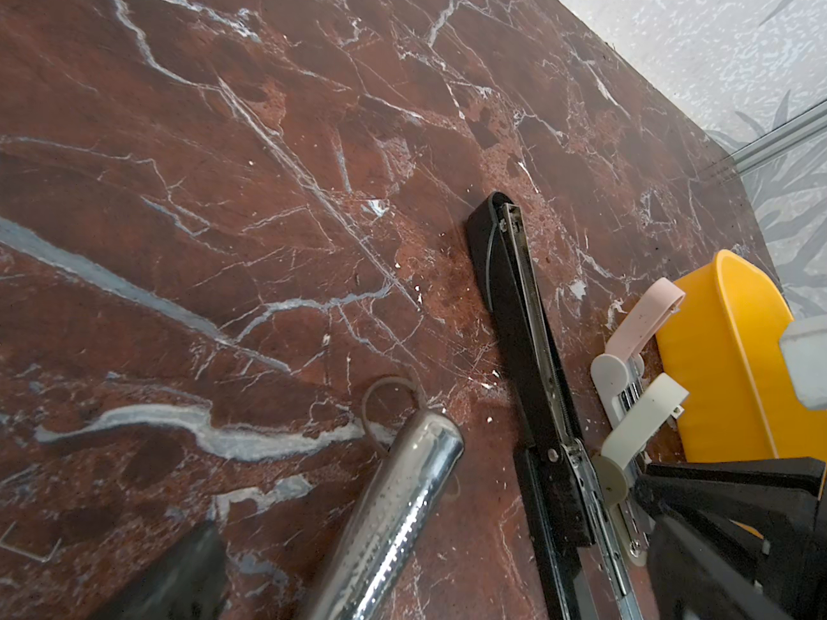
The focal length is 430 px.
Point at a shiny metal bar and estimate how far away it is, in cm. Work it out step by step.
Location: (396, 504)
Endpoints: (339, 539), (401, 572)
Span in pixels = √((401 − 339)² + (572 − 539)²) = 70 px
Physical span ≈ 2.4 cm
Distance = focal length × physical span / span in pixels = 430 × 2.4 / 70 = 14.7 cm
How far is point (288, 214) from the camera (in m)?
0.202
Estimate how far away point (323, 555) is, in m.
0.162
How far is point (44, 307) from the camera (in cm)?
13.8
